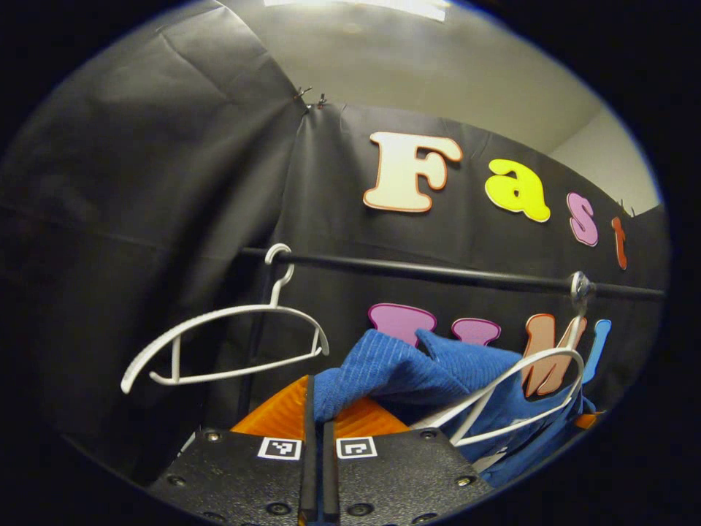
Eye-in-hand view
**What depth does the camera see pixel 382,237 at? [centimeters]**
approximately 55.2cm

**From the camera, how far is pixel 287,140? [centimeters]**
approximately 63.2cm

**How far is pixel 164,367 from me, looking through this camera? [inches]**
approximately 11.4in

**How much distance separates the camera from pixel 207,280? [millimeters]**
approximately 386mm

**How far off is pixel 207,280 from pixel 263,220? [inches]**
approximately 8.9in

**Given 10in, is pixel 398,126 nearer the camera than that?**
no

